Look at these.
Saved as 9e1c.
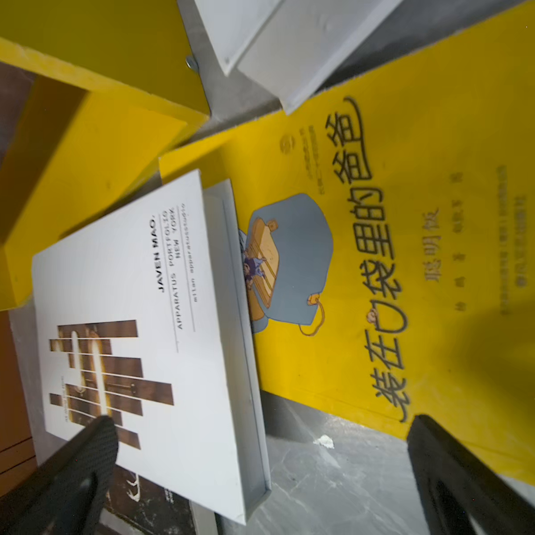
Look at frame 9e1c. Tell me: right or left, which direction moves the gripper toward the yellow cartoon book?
Right.

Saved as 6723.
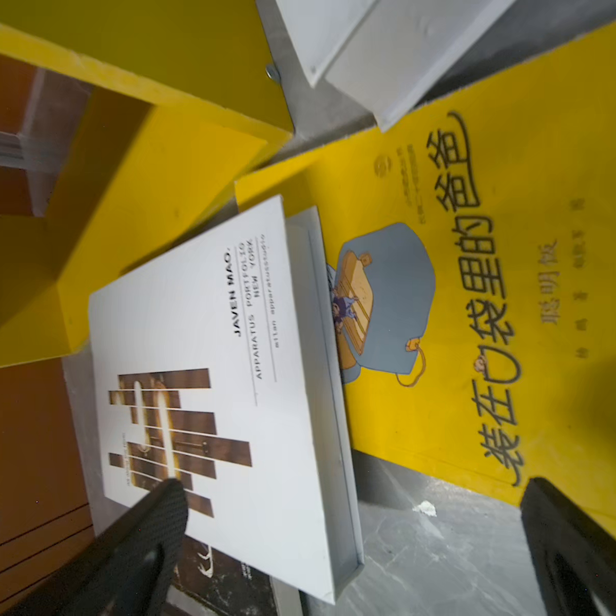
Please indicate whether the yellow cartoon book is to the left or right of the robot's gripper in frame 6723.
Right.

